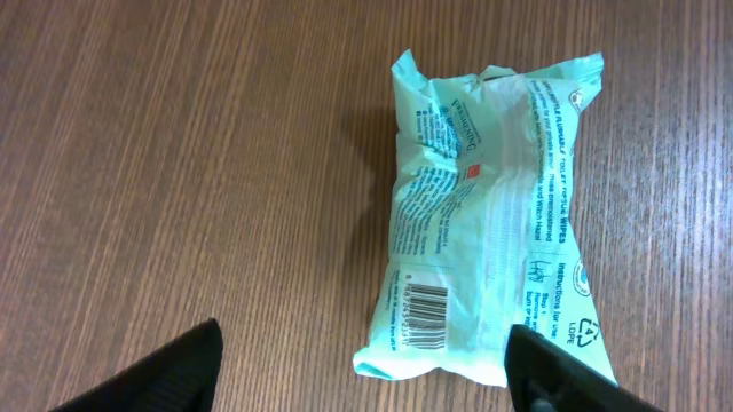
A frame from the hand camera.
the teal packet at [493, 129] L-R distance from jaws (centimetres; positive means left) = -4
vertical error from the tool axis to the teal packet at [493, 129], wrist view (centimetres; count up as positive) = 4
